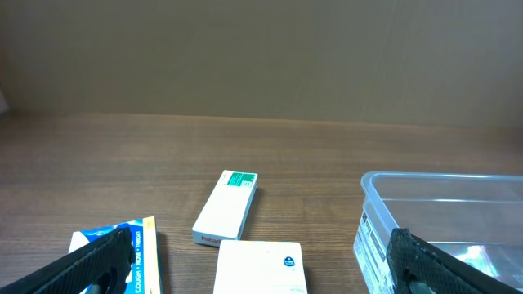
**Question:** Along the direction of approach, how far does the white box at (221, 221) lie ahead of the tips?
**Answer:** ~6.4 inches.

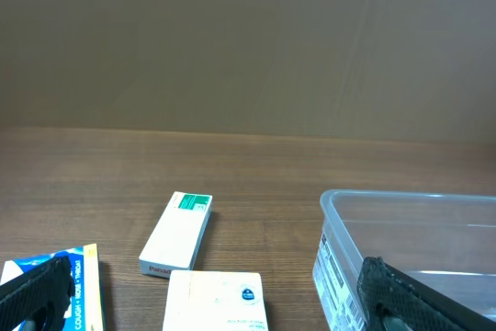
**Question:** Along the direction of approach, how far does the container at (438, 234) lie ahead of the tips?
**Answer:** ~6.5 inches.

